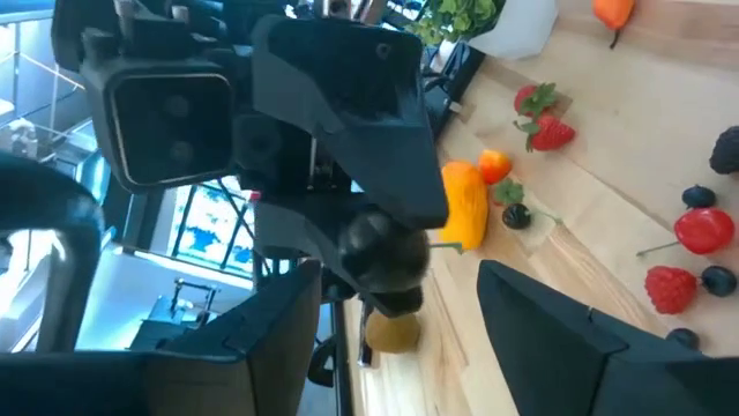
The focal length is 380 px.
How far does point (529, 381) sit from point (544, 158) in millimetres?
312

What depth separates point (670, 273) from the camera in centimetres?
20.7

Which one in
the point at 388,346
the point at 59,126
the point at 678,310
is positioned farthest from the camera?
the point at 59,126

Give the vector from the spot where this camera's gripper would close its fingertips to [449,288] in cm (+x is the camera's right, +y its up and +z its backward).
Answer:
(7.8, -6.8, -31.5)

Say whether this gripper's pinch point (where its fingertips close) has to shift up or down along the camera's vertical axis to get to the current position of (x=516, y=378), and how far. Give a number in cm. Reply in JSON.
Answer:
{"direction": "down", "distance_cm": 1.9}

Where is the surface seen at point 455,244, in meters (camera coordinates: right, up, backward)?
(0.086, -0.034, -0.385)

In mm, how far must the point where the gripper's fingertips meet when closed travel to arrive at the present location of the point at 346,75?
65

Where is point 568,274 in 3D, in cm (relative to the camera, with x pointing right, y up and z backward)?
(15.2, -4.8, -28.7)

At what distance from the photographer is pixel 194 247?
13.728ft

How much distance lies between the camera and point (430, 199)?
90 mm

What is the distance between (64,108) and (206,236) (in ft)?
5.833

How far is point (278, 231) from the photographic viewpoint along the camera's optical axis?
0.468ft

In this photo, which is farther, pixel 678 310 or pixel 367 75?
pixel 678 310

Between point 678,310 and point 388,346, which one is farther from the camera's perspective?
point 388,346

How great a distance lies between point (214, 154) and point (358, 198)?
0.201 ft

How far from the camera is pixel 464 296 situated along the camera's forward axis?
15.50 inches

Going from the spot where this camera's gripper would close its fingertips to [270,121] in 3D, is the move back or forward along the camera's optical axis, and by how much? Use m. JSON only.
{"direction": "forward", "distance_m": 0.037}

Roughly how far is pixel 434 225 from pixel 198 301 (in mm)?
4386

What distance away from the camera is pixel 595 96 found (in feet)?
1.048

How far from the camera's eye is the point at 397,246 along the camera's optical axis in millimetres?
89

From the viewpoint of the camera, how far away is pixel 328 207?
0.470ft

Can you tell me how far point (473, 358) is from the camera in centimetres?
35.1

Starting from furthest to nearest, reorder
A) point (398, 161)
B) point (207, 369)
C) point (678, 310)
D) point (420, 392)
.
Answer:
point (420, 392) > point (678, 310) > point (398, 161) > point (207, 369)

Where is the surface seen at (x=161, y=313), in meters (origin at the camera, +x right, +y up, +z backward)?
(-2.118, -1.025, -3.728)

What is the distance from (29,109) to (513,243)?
14.018 ft

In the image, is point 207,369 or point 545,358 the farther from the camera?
point 545,358

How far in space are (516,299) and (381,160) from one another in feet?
0.154
